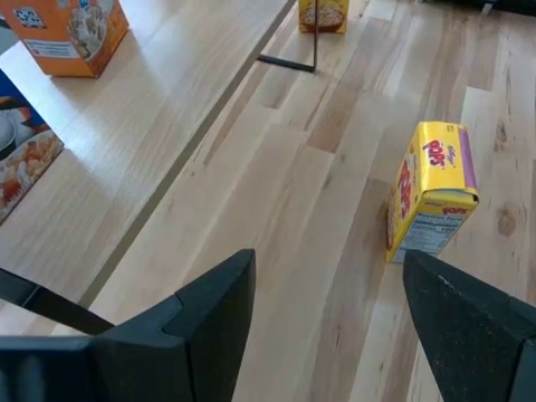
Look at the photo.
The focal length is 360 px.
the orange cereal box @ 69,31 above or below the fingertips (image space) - above
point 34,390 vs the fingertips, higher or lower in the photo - lower
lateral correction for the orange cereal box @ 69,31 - 17.1 cm left
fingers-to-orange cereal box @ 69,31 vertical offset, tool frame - 8.3 cm up
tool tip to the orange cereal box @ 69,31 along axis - 17.6 cm
